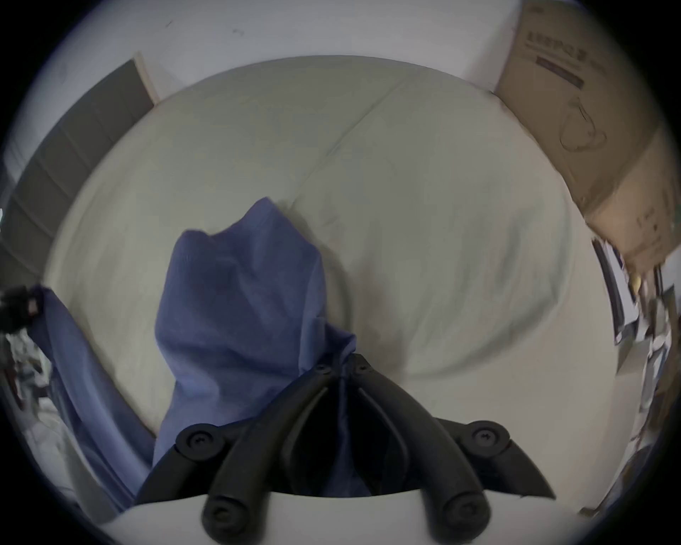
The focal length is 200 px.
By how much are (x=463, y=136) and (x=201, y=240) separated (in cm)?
28.1

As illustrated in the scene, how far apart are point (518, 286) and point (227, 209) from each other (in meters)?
0.21

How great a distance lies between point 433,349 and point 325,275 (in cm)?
7.0

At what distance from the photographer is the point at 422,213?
0.407 feet

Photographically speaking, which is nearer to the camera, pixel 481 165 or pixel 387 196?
pixel 387 196

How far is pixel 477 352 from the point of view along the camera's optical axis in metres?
0.09

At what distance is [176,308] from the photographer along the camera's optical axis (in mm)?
99

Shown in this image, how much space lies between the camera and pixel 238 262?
0.12 m

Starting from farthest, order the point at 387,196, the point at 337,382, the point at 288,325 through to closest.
the point at 387,196 → the point at 288,325 → the point at 337,382

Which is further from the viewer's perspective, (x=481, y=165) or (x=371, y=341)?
(x=481, y=165)

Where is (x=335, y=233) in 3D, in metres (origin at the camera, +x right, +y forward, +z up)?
(-0.003, 0.118, 0.023)

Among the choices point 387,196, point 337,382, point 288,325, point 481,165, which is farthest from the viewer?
point 481,165

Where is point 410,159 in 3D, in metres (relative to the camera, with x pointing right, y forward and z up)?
(0.059, 0.146, 0.095)

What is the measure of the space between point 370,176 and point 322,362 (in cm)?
12.6

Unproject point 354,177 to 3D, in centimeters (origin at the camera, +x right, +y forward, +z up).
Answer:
(1.0, 13.6, 7.0)

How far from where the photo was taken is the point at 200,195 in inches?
5.34

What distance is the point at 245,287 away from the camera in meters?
0.11

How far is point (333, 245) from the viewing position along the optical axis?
11.5 centimetres

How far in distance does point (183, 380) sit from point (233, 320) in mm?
58

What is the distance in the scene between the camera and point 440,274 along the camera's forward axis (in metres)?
0.11

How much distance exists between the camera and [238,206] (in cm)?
12.8
